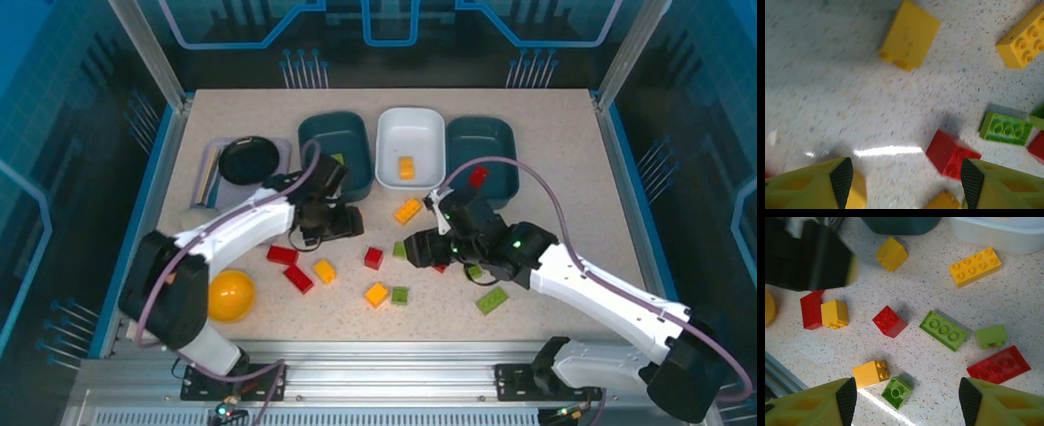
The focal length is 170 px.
Along where the gripper points, the separation between its tips and the small green lego seen at (897, 392) is 10 centimetres.
In the tool frame, the up-or-down offset from the tool line to the small green lego seen at (897, 392) is 12 centimetres down.
